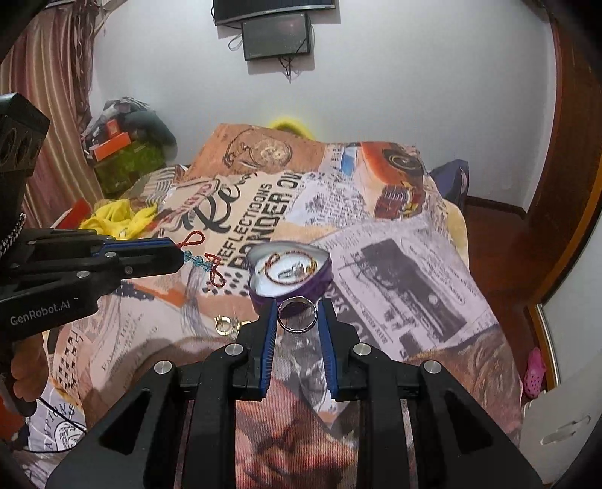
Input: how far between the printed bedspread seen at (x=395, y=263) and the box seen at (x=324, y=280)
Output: Straight-line distance, the printed bedspread seen at (x=395, y=263) to the box seen at (x=324, y=280): 10.3 cm.
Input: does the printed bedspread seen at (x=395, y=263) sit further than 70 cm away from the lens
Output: nope
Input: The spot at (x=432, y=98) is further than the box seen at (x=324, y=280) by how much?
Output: The front-to-back separation from the box seen at (x=324, y=280) back to the spot at (x=432, y=98) is 76.1 cm.
